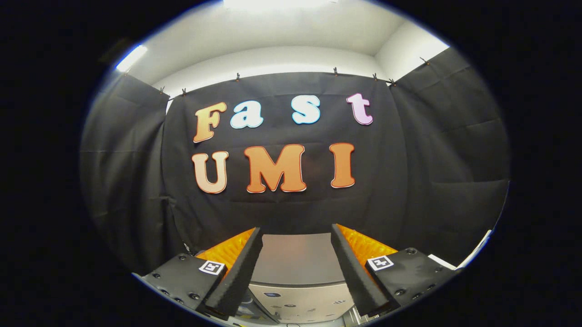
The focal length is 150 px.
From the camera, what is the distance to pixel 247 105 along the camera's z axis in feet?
3.038

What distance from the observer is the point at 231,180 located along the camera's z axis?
0.883m

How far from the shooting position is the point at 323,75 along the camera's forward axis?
3.160 ft

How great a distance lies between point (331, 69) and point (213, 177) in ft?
4.762

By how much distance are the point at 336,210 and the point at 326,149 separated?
455 mm

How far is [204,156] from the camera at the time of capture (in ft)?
2.925

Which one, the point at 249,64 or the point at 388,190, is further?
the point at 249,64

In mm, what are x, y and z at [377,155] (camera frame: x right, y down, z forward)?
(561, -83, 889)

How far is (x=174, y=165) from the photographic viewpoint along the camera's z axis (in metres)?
0.867

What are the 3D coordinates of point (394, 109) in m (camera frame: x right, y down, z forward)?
(0.834, -0.539, 0.928)

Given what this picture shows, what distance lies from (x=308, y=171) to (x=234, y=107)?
0.739 m

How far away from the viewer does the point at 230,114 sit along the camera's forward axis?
92.0cm

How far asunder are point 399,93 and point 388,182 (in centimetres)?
95.2

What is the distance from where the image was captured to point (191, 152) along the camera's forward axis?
0.899 m

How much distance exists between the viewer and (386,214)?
2.766 feet

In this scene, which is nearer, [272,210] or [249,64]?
[272,210]
